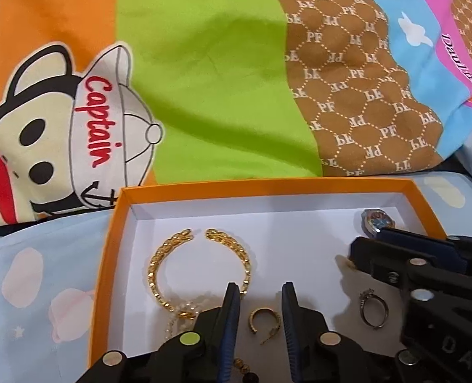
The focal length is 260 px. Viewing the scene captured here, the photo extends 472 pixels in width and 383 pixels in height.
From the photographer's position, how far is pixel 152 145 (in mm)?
215

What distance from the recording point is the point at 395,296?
129 millimetres

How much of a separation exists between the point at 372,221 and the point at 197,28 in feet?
0.677

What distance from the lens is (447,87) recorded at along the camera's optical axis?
0.752ft

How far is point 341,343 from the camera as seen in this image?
0.065 m

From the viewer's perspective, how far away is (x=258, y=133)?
216mm

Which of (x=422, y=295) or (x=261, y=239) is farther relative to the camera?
(x=261, y=239)

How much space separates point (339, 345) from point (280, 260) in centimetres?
8.6

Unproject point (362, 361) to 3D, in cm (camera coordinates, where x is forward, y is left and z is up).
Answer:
(5.5, -3.6, -4.8)

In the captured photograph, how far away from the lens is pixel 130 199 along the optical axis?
156 mm

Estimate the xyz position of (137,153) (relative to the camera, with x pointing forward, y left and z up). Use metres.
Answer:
(0.207, 0.084, 0.034)

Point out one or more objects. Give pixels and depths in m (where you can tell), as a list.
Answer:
- gold chain bracelet (172, 261)
- pale blue cloud-print sheet (8, 307)
- gold hoop earring (265, 319)
- silver ring (376, 311)
- bright cartoon-print pillow (197, 75): 0.203 m
- orange box (109, 269): 0.122 m

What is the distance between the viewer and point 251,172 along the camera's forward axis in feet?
0.735

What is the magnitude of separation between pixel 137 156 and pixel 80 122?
0.063 metres

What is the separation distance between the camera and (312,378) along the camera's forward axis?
57mm

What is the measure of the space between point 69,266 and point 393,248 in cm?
19.4

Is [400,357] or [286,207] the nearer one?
[400,357]

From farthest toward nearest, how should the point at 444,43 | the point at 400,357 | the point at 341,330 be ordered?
the point at 444,43
the point at 341,330
the point at 400,357
